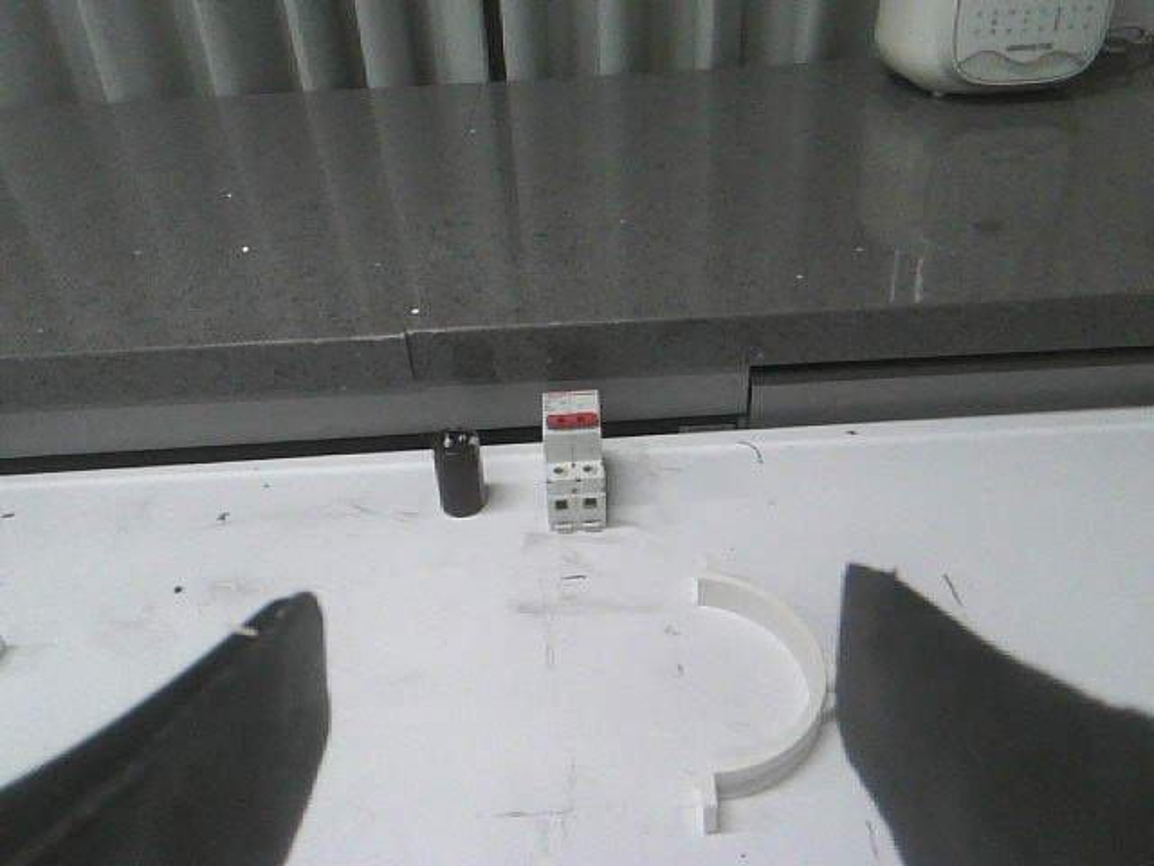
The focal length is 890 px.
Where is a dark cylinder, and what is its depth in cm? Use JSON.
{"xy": [455, 446], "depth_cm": 53.9}
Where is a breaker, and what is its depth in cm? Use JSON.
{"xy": [570, 414], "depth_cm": 52.5}
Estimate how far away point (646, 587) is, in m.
0.505
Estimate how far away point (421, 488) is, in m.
0.590
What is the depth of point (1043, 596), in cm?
48.4
